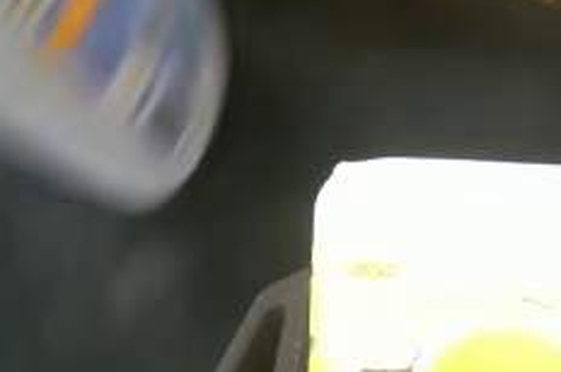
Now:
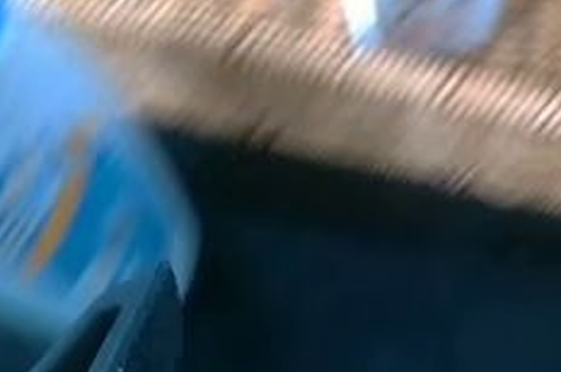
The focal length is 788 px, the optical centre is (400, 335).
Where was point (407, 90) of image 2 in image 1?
out of view
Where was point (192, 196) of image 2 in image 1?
[220, 0]
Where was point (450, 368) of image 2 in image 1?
hidden
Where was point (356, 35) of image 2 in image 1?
out of view
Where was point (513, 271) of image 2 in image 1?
out of view
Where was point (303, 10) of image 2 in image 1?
out of view
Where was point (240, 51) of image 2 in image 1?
out of view
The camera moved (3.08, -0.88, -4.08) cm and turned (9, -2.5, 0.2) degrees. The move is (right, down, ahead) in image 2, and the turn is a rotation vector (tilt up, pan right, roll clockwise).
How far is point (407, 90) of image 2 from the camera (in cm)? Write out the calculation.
Same point in image 1: out of view, so can't triangulate
Depth by eye ≈ 20.2 cm
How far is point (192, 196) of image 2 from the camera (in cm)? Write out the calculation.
Same point in image 1: (220, 0)
Lens distortion: small
Without the rotation = (220, 0) rotated by (-9, 2.5, -0.2) degrees = (263, 141)
Shift in x = 263 − 192 = 71 px
Pixels from centre = 263 − 400 = -137 px
Depth = (focal length × move right − pixels from centre × move ahead) ÷ shift = (788 × 3.08 − (-137) × (-4.08)) ÷ 71 = (2427.04 − 558.96) ÷ 71 = 1868.08 ÷ 71 = 26.3 cm
